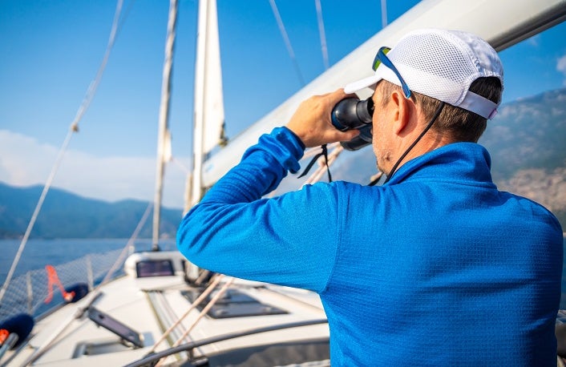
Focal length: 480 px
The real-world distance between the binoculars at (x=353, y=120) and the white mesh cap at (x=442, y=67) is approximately 22.3 cm.
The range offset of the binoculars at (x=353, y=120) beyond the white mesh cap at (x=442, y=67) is 18.2 cm.
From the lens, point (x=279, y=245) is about 71.4 cm away.
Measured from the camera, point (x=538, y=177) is 142.1 cm away.
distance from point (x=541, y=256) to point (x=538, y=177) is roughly 80.5 cm
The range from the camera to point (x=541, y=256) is 71.8 cm.
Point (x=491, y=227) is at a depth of 68.6 cm.
